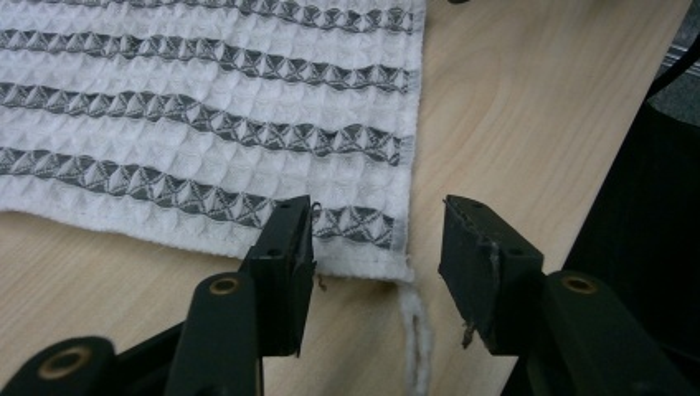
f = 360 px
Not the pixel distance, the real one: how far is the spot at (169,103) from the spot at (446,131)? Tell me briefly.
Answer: Around 11.4 cm.
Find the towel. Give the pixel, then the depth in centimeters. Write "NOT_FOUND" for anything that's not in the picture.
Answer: (207,124), 14.2 cm
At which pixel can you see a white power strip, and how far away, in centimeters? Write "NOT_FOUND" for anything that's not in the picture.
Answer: NOT_FOUND
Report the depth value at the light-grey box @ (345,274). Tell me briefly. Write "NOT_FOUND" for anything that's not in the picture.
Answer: NOT_FOUND
